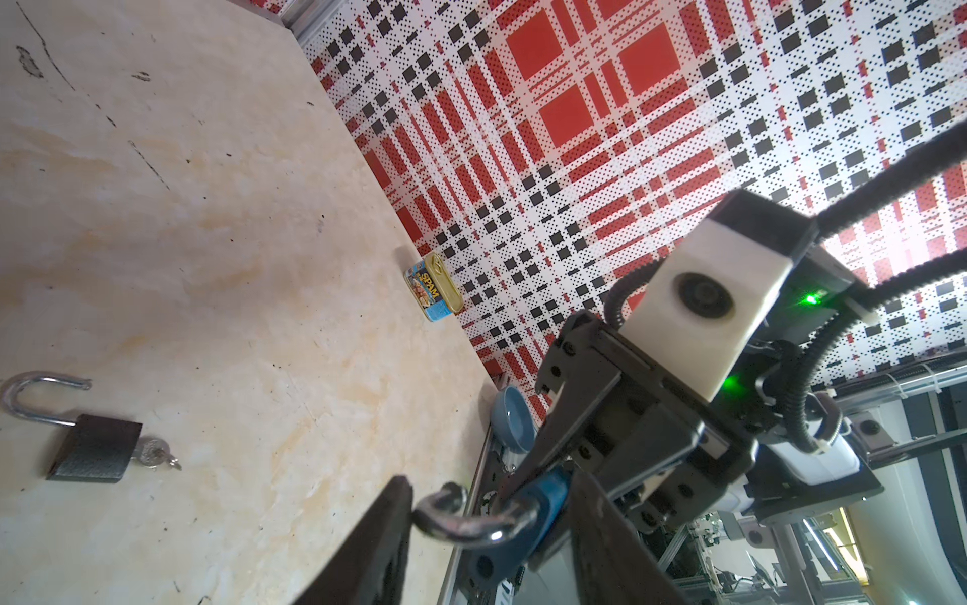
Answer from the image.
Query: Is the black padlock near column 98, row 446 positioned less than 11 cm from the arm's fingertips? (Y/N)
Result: N
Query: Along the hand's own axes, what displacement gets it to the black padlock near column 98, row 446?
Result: left 22.1 cm, then down 6.9 cm, then forward 7.9 cm
